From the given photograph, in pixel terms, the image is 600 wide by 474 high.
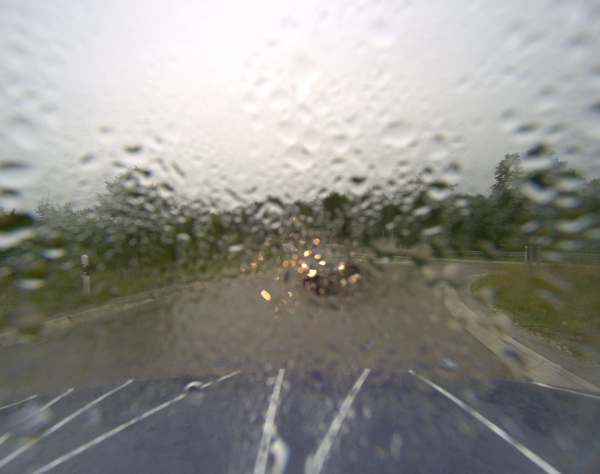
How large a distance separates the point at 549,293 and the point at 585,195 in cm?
10785

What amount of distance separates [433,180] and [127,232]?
36.9m

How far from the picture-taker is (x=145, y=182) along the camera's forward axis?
12938mm

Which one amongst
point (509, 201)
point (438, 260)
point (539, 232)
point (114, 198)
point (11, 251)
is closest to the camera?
point (11, 251)

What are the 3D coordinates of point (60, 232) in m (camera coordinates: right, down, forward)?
(-9.08, -0.18, 8.90)

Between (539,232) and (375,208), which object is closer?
(539,232)

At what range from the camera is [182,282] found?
8.83m

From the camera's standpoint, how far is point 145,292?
7039 mm

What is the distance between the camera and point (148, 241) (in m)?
11.9

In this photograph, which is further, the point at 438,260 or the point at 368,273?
the point at 438,260

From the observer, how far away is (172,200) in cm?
1319

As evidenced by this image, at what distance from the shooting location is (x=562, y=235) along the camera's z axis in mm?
27120

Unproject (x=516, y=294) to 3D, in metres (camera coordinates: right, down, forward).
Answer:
(5.21, 1.40, 6.50)

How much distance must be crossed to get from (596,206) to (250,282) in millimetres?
114137

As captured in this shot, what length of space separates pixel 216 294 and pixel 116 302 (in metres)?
2.65

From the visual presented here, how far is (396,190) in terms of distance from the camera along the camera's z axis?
38694mm

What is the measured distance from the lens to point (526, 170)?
31304 millimetres

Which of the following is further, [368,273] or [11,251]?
[368,273]

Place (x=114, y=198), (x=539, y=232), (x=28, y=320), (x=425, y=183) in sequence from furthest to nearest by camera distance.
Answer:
(x=425, y=183) > (x=539, y=232) > (x=114, y=198) > (x=28, y=320)

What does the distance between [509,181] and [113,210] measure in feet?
125

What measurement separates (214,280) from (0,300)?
5585 millimetres

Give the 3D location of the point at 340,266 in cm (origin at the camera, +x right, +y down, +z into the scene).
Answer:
(135, 104, 887)

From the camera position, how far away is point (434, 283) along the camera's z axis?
35.2 ft
